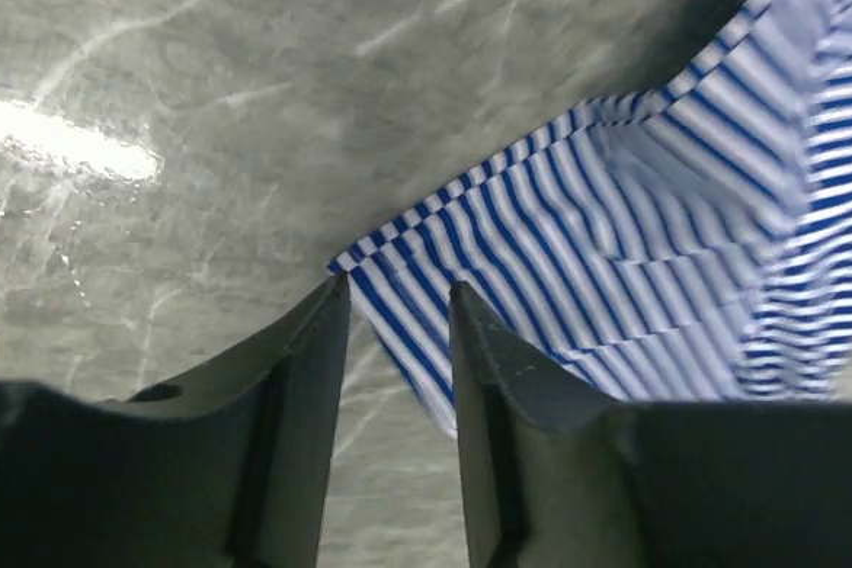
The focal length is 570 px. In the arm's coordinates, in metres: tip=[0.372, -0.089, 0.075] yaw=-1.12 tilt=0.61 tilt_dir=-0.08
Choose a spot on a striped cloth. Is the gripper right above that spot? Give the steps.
Striped cloth: at (679, 237)
Where the gripper would land: (348, 213)
Error right in the picture ~ 0.126 m
Error up in the picture ~ -0.014 m
Picture right, in the arm's axes = (cos(yaw), sin(yaw)) = (cos(-1.12), sin(-1.12)) = (0.436, -0.900)
Picture up, in the arm's axes = (-sin(yaw), cos(yaw)) = (0.900, 0.436)
Move = error right * picture right + error up * picture up = 0.126 * (0.436, -0.900) + (-0.014) * (0.900, 0.436) = (0.042, -0.120) m
Target = tip + move = (0.372, -0.089) + (0.042, -0.120) = (0.414, -0.209) m
Length of the move = sqrt(0.042**2 + (-0.120)**2) = 0.127 m
Lined up (within 0.02 m)? 0.127 >= 0.02, so no
